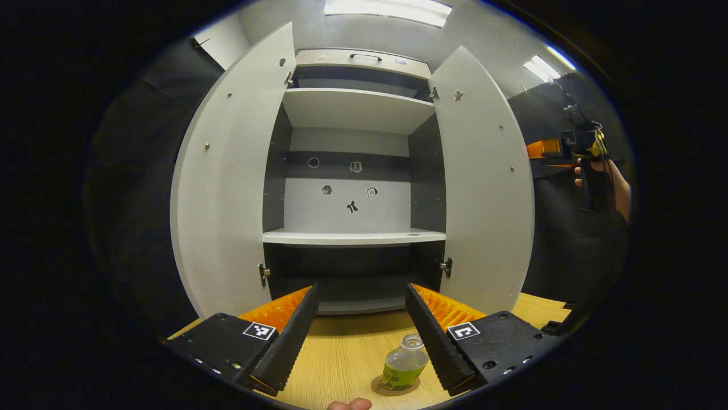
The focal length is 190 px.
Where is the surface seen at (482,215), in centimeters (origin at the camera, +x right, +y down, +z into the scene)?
(23.3, 1.6, 32.5)

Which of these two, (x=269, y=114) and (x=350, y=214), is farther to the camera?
(x=350, y=214)

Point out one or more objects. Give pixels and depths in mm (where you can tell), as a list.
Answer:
- round coaster [391, 392]
- wooden table [341, 352]
- handle [365, 57]
- open cabinet [352, 171]: 650 mm

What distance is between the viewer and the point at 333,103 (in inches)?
18.06

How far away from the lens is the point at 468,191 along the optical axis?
0.366 metres

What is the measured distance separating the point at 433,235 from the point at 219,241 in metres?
0.434

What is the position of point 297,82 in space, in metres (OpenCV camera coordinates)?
(-0.249, -0.509, 0.468)

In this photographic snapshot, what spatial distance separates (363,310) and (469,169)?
0.445 meters

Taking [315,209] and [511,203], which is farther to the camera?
[315,209]

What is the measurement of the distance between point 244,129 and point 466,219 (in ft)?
1.575

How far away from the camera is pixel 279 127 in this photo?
43.5 centimetres

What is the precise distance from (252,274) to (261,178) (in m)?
0.214

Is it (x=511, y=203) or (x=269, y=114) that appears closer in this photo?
(x=511, y=203)

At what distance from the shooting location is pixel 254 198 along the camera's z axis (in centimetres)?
29.9

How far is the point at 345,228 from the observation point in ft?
2.168

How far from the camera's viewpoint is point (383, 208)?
0.687m

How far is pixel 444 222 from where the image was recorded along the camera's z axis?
467 millimetres

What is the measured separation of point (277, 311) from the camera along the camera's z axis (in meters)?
0.094
